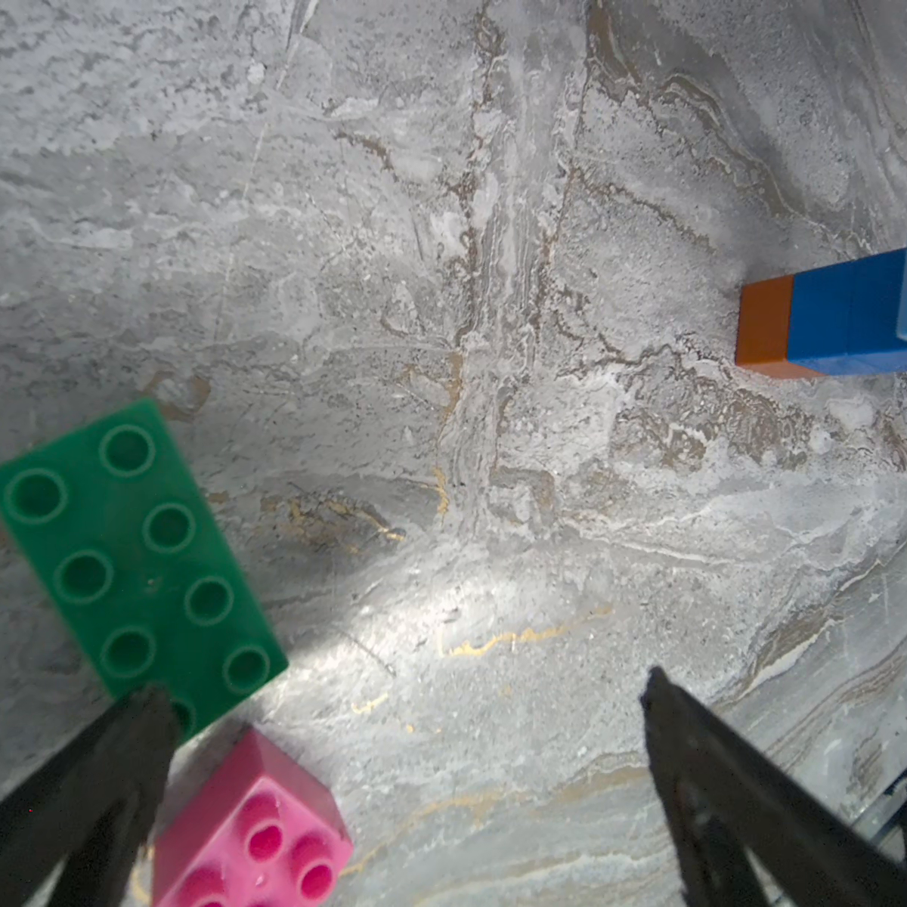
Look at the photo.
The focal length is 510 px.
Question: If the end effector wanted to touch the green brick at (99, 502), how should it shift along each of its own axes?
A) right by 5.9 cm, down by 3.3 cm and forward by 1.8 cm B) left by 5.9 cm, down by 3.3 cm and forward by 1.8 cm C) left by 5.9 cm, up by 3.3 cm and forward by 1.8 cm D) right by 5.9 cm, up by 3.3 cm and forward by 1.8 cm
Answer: C

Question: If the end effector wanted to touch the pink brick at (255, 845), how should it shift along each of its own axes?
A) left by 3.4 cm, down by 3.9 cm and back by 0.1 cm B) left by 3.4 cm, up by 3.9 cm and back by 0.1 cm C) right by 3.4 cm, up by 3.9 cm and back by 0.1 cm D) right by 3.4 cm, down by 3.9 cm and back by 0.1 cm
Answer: A

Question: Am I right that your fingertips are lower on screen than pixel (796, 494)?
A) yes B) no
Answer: A

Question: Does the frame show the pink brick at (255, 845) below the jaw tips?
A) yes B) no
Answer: A

